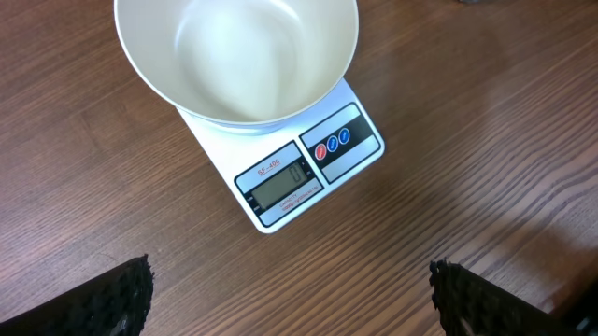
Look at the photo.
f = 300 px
Operator: Determine if the end effector, advanced 45 cm along its pointing direction, would still be short of the white scale at (283, 167). Yes or no?
Robot: no
Operator: How far is the white scale at (283, 167) laterally from where the fingertips are?
Robot: 1.4 cm left
